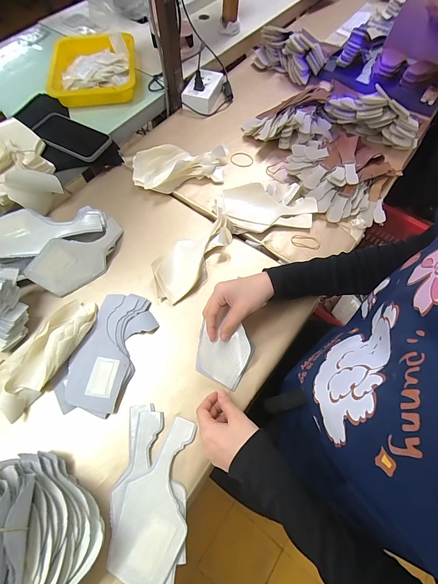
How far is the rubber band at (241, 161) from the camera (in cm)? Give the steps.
Edges: (230, 160), (253, 160)
Actual span ≈ 5.2 cm
Span in pixels = 253 − 230 = 23 px
Focal length ≈ 280 px
Depth = focal length × actual span ÷ span in pixels = 280 × 5.2 ÷ 23 = 63.3 cm
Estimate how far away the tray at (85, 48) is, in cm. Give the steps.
Edges: (47, 75), (136, 75)
Actual span ≈ 21.4 cm
Span in pixels = 136 − 47 = 89 px
Depth = focal length × actual span ÷ span in pixels = 280 × 21.4 ÷ 89 = 67.3 cm
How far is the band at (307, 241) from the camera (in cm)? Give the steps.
Edges: (291, 239), (320, 244)
Actual span ≈ 5.6 cm
Span in pixels = √((320 − 291)² + (244 − 239)²) = 29 px
Depth = focal length × actual span ÷ span in pixels = 280 × 5.6 ÷ 29 = 54.1 cm
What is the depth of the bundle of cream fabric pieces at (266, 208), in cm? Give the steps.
Edges: (215, 208), (317, 208)
Actual span ≈ 20.2 cm
Span in pixels = 317 − 215 = 102 px
Depth = focal length × actual span ÷ span in pixels = 280 × 20.2 ÷ 102 = 55.5 cm
